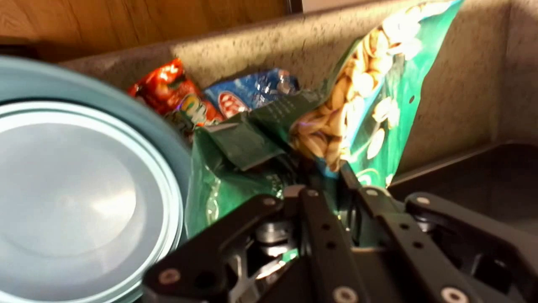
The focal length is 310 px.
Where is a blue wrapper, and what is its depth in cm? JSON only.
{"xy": [240, 95], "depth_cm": 35.3}
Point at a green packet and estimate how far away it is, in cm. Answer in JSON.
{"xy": [342, 121], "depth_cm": 14.5}
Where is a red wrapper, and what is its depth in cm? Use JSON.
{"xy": [165, 89], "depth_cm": 30.8}
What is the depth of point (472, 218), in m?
0.11
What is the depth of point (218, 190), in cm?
15.8
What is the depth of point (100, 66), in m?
0.31
